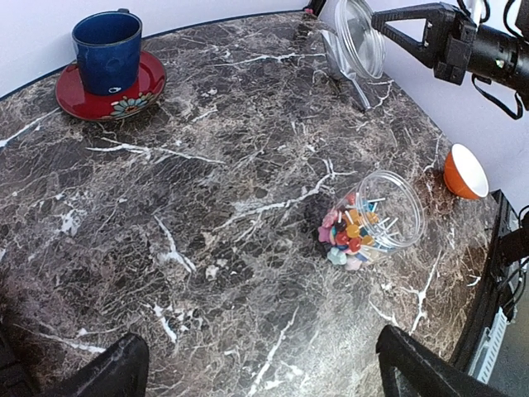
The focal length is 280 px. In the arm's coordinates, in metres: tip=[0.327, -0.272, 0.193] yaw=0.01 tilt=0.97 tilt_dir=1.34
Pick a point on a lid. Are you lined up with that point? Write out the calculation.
Lid: pixel (362, 41)
Spot straight below the gripper: (203, 346)
Offset right in the image ≈ 0.123 m
Offset up in the image ≈ 0.281 m
Image right, in the arm's axes = (cos(yaw), sin(yaw)) = (cos(0.01), sin(0.01)) = (1.000, 0.010)
Image up, in the arm's axes = (-sin(yaw), cos(yaw)) = (-0.010, 1.000)
Move = offset right × image right + offset up × image up = 0.123 × (1.000, 0.010) + 0.281 × (-0.010, 1.000) = (0.120, 0.282) m
Goal = tip + move = (0.327, -0.272) + (0.120, 0.282) = (0.447, 0.010) m
Distance to move = √(0.120² + 0.282²) = 0.306 m
Lined up (within 0.02 m)? 0.306 ≥ 0.02, so no
